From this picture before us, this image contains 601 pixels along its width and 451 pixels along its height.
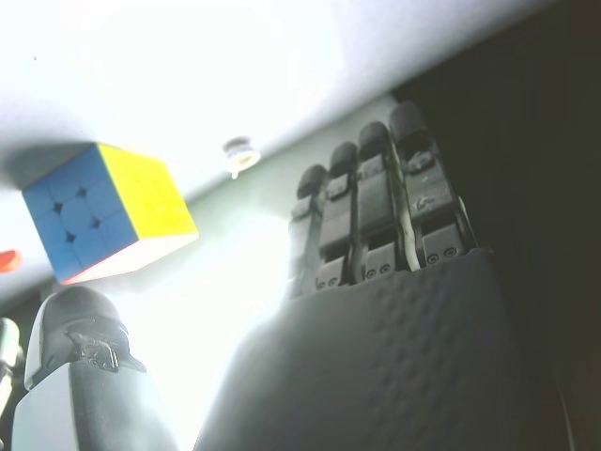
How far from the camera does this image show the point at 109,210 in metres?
0.246

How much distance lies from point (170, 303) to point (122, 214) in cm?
30.6

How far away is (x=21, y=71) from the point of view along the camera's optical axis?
159 millimetres

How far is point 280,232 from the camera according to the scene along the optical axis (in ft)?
1.582

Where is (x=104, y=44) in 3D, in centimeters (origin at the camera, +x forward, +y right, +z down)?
(16.9, -12.1, -10.9)

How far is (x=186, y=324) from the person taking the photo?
50.4 cm

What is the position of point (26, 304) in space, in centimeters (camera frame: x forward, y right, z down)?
(56.4, -55.0, 12.2)

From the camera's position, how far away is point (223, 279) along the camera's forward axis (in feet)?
1.637

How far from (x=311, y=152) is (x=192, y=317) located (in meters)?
0.325

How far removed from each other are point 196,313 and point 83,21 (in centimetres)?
42.9

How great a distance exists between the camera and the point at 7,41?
0.140m

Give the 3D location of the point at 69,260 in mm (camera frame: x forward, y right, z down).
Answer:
(253, -209, 17)

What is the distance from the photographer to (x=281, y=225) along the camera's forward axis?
0.482 meters

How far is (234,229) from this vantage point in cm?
49.5

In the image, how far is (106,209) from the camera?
0.246 metres
